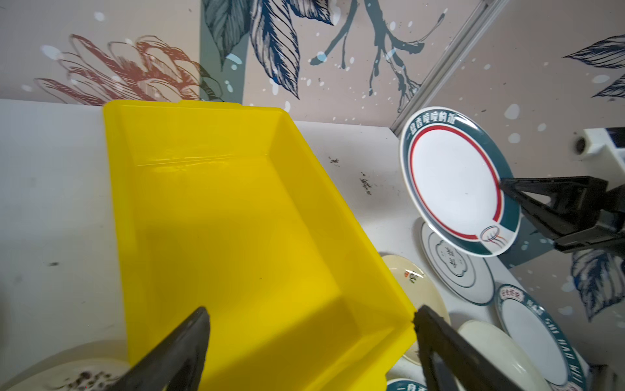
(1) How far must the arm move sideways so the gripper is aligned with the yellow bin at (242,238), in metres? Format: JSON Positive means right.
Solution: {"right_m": -0.095}
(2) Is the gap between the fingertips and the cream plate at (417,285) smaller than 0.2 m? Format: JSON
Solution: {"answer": false}
